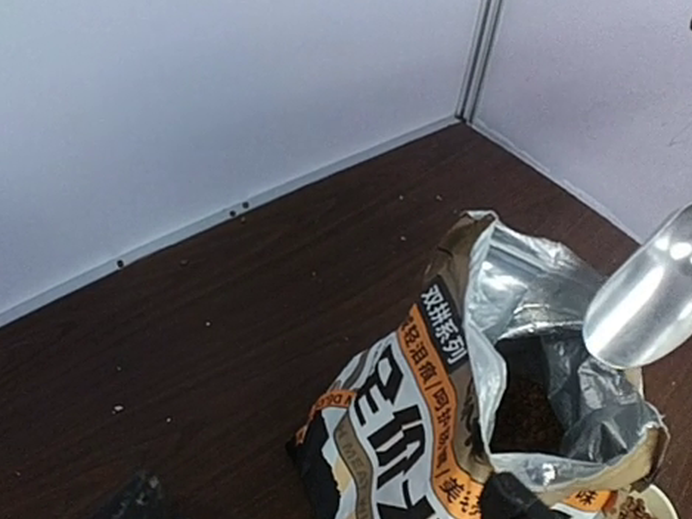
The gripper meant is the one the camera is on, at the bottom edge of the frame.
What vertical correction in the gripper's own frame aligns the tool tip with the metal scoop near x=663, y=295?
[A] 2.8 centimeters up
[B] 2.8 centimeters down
[B] 2.8 centimeters down
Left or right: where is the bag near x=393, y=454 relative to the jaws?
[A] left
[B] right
[B] right
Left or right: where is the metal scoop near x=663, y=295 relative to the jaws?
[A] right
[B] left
[A] right
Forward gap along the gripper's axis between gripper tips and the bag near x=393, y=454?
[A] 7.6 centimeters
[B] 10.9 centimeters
[B] 10.9 centimeters
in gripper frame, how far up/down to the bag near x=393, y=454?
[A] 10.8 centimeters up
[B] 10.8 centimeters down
[B] 10.8 centimeters down
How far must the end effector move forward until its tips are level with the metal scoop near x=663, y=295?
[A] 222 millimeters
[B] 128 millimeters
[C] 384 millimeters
[B] 128 millimeters
